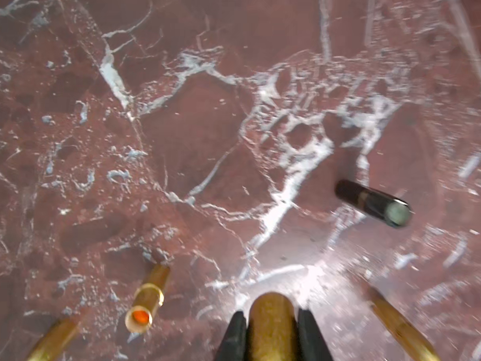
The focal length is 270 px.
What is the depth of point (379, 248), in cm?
26.2
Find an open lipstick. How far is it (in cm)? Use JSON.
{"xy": [145, 299], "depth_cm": 18.1}
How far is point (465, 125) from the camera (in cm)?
26.5
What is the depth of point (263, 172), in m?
0.234
